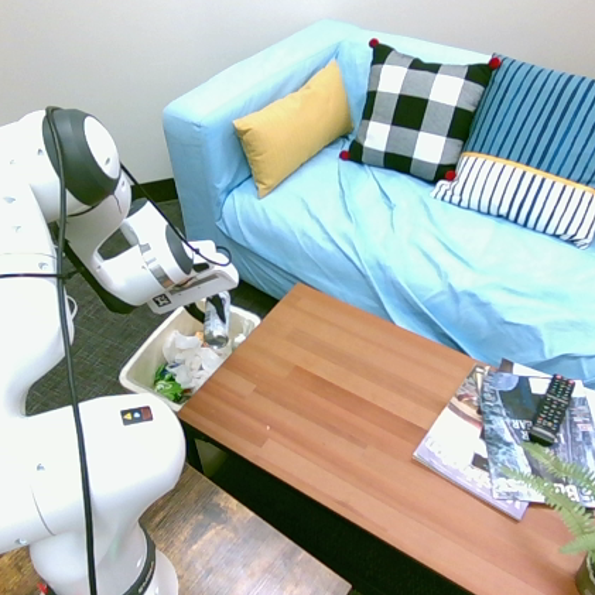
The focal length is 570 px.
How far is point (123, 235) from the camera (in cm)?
81.7
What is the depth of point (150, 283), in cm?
96.4
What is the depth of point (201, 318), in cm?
124.4
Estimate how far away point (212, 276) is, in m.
1.149
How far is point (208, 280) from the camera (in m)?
1.154
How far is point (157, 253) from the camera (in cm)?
97.0
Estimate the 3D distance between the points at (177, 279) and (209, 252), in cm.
13.8
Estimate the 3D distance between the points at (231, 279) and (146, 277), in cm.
23.1
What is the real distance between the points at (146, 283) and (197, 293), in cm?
22.5
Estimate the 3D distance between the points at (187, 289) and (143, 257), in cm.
20.7
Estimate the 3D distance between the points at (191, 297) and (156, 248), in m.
0.226
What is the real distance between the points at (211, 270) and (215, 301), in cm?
10.4
